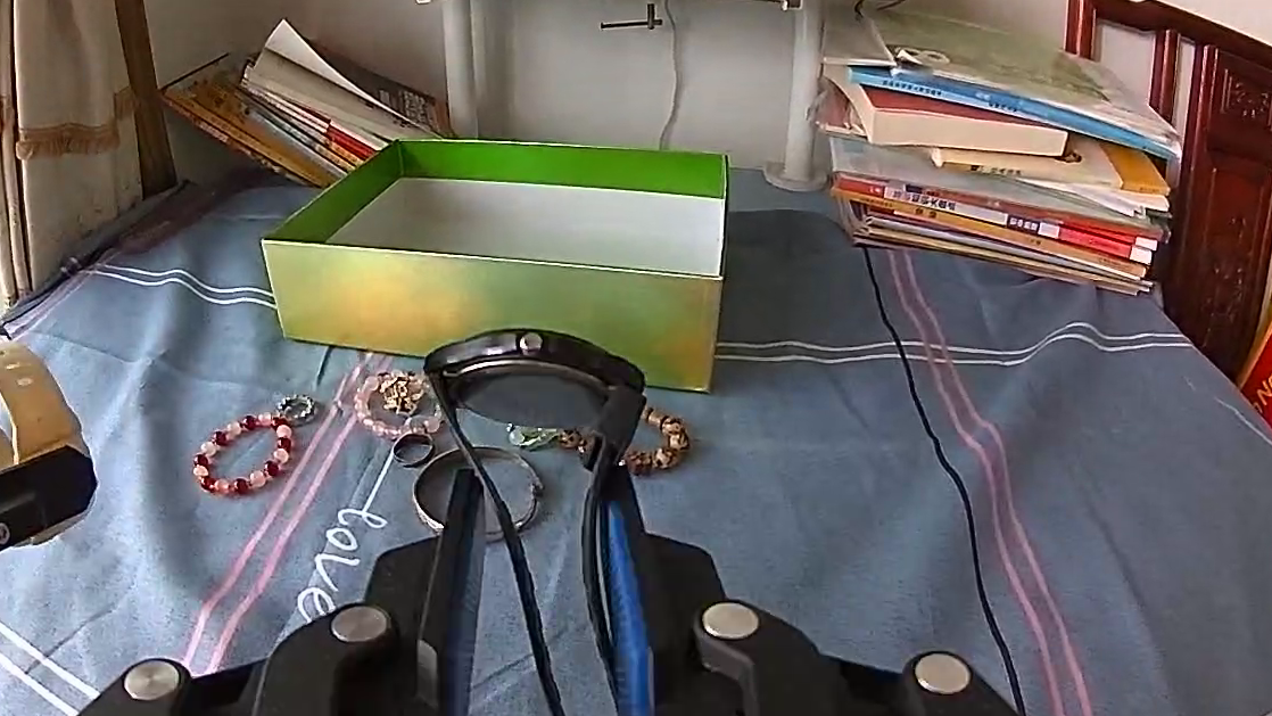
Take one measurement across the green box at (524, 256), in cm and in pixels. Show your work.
Real span ≈ 31.1 cm
Edges: (269, 235), (721, 273)
Span in pixels = sqrt((721 - 269)^2 + (273 - 235)^2) = 454 px
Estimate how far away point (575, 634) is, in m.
0.254
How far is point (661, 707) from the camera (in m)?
0.063
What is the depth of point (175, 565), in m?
0.276
